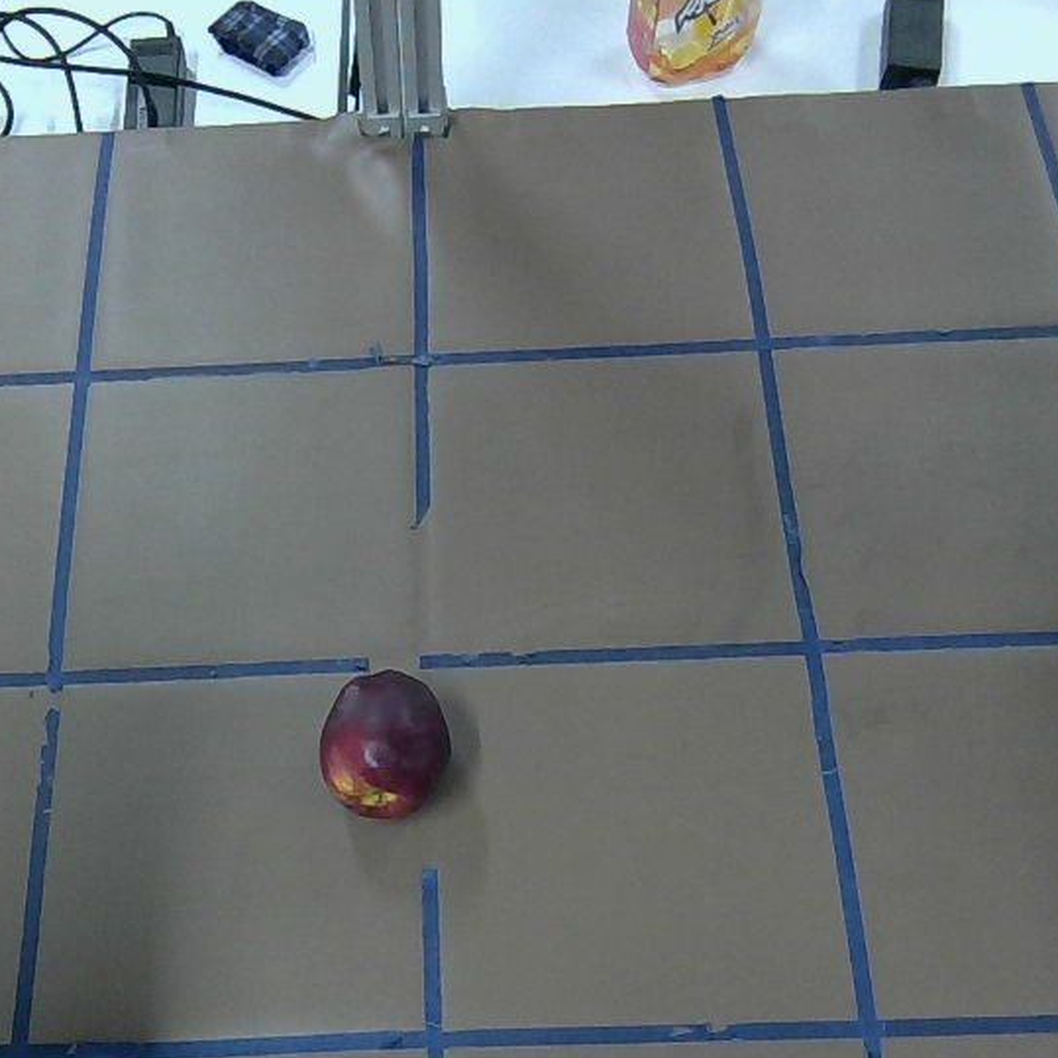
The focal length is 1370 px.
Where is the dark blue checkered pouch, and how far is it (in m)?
(271, 42), 1.210 m
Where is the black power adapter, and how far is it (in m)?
(173, 105), 1.160 m
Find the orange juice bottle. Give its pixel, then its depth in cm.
(678, 30), 114.7 cm
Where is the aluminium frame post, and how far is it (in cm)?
(393, 24), 97.4 cm
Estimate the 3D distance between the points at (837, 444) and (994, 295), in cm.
17.6
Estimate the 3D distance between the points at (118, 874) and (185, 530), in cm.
24.4
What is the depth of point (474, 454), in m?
0.94
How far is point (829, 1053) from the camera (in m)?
0.77
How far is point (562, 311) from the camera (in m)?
0.99
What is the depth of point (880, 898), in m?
0.80
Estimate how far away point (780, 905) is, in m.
0.81
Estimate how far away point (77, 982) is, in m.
0.81
